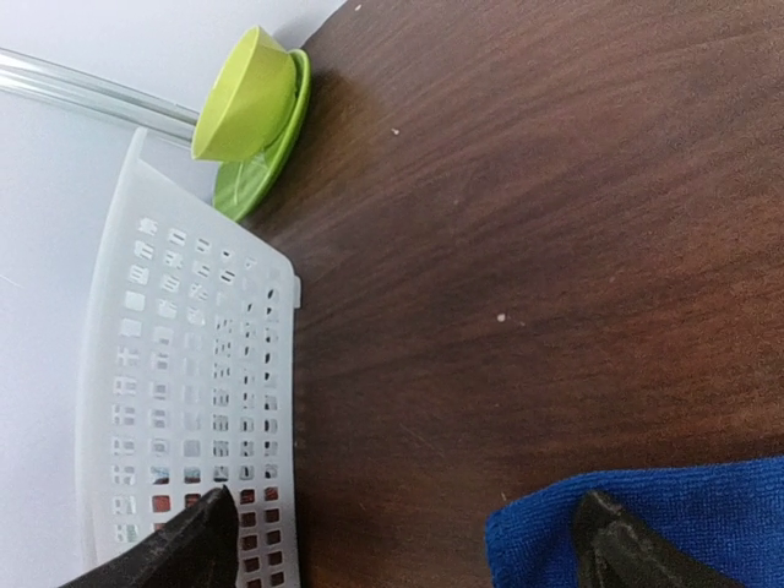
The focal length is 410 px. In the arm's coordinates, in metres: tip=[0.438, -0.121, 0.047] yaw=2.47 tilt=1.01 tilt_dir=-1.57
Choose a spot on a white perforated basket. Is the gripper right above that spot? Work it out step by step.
White perforated basket: at (186, 382)
Going straight down, the gripper lands at: (488, 501)
Gap right in the picture ≈ -0.090 m
Gap up in the picture ≈ 0.037 m
Picture right, in the arm's axes = (cos(yaw), sin(yaw)) = (cos(2.47), sin(2.47)) = (-0.783, 0.622)
Picture up, in the arm's axes = (-sin(yaw), cos(yaw)) = (-0.622, -0.783)
Move = gap right × picture right + gap up × picture up = -0.090 × (-0.783, 0.622) + 0.037 × (-0.622, -0.783) = (0.047, -0.085) m
Goal = tip + move = (0.438, -0.121) + (0.047, -0.085) = (0.485, -0.206) m
Distance to move = √(0.047² + (-0.085)²) = 0.097 m
Lined up (within 0.02 m)? 0.097 ≥ 0.02, so no
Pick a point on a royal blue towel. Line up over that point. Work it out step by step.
Royal blue towel: at (719, 513)
Going straight down, the gripper lands at: (488, 501)
Gap right in the picture ≈ 0.069 m
Gap up in the picture ≈ -0.002 m
Picture right, in the arm's axes = (cos(yaw), sin(yaw)) = (cos(2.47), sin(2.47)) = (-0.783, 0.622)
Picture up, in the arm's axes = (-sin(yaw), cos(yaw)) = (-0.622, -0.783)
Move = gap right × picture right + gap up × picture up = 0.069 × (-0.783, 0.622) + (-0.002) × (-0.622, -0.783) = (-0.053, 0.044) m
Goal = tip + move = (0.438, -0.121) + (-0.053, 0.044) = (0.385, -0.077) m
Distance to move = √((-0.053)² + 0.044²) = 0.069 m
Lined up before moving (within 0.02 m)? 0.069 ≥ 0.02, so no
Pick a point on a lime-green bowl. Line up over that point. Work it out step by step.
Lime-green bowl: at (249, 107)
Going straight down, the gripper lands at: (488, 501)
Gap right in the picture ≈ -0.132 m
Gap up in the picture ≈ 0.218 m
Picture right, in the arm's axes = (cos(yaw), sin(yaw)) = (cos(2.47), sin(2.47)) = (-0.783, 0.622)
Picture up, in the arm's axes = (-sin(yaw), cos(yaw)) = (-0.622, -0.783)
Move = gap right × picture right + gap up × picture up = -0.132 × (-0.783, 0.622) + 0.218 × (-0.622, -0.783) = (-0.032, -0.253) m
Goal = tip + move = (0.438, -0.121) + (-0.032, -0.253) = (0.406, -0.374) m
Distance to move = √((-0.032)² + (-0.253)²) = 0.255 m
Lined up before moving (within 0.02 m)? 0.255 ≥ 0.02, so no
